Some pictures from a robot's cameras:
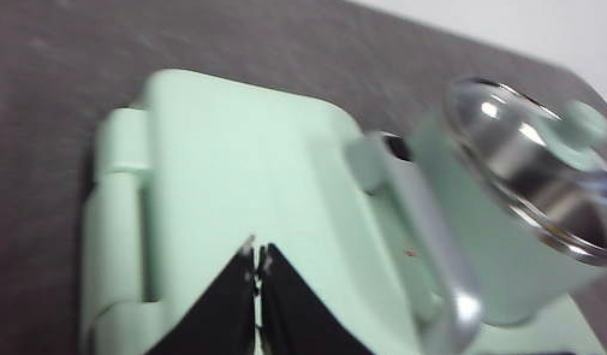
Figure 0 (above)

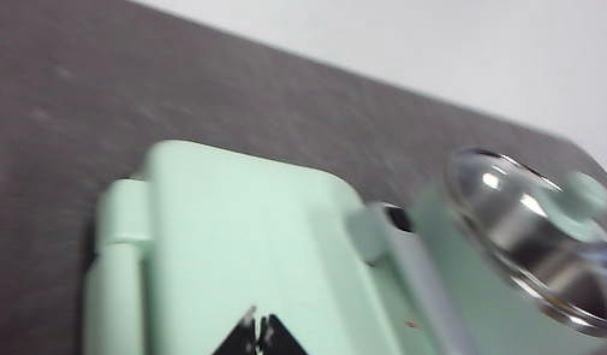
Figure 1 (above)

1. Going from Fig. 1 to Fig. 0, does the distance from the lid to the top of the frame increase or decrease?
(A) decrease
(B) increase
(A)
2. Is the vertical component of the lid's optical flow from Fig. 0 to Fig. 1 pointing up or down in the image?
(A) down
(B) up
(A)
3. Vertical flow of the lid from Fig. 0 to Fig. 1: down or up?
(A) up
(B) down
(B)
